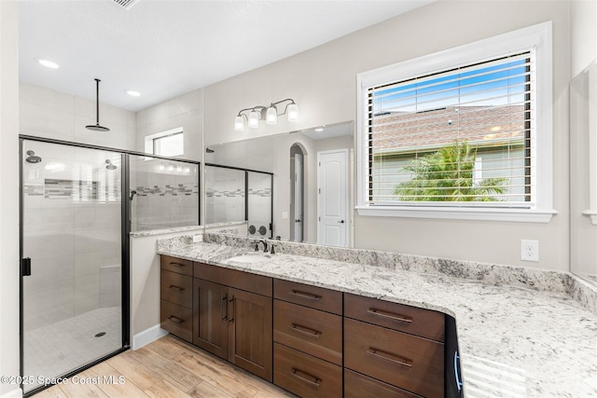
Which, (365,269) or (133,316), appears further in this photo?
(133,316)

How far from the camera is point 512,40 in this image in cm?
152

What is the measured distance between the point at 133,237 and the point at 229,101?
1691 millimetres

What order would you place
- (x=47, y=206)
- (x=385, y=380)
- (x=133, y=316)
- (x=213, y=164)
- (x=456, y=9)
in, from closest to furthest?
(x=385, y=380) < (x=456, y=9) < (x=47, y=206) < (x=133, y=316) < (x=213, y=164)

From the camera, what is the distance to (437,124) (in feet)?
5.84

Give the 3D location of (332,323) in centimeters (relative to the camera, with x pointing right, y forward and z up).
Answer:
(21, 155, -75)

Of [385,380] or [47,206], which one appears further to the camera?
[47,206]

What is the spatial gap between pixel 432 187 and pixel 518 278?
2.33ft

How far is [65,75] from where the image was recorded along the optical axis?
2.57 meters

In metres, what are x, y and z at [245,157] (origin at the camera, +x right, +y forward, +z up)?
(-0.57, 2.76, 0.44)

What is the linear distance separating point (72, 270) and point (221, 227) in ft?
4.44

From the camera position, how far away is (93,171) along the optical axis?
2.24 m

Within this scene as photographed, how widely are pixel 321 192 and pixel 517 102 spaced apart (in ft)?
4.60

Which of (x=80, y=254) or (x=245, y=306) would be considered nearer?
(x=245, y=306)

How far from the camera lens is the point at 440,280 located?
1621mm

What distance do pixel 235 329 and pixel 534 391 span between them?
1.82 metres

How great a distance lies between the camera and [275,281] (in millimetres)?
1788

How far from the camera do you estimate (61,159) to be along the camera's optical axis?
2070 mm

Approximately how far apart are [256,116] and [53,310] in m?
2.46

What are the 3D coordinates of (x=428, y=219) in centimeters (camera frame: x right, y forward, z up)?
(91, 179, -14)

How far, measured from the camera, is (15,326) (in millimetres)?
1216

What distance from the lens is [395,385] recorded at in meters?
1.35

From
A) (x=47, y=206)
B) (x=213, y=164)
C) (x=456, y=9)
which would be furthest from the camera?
(x=213, y=164)
